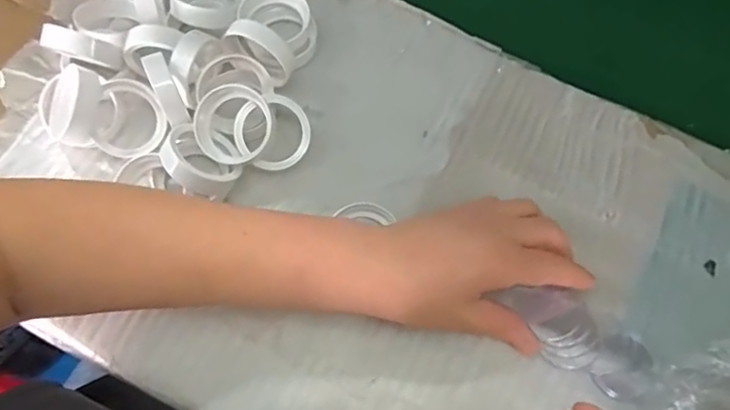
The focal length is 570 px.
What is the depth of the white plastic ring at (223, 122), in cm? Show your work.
Opposite edges: (232, 84), (232, 165)
True span: about 5.5 cm
Span in pixels = 165 - 84 = 81 px
Distance from the camera = focal length * true span / span in pixels = 570 * 5.5 / 81 = 38.7 cm
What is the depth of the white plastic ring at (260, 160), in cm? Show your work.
Opposite edges: (272, 94), (272, 172)
True span: about 5.4 cm
Span in pixels = 172 - 94 = 78 px
Distance from the camera = focal length * true span / span in pixels = 570 * 5.4 / 78 = 39.5 cm
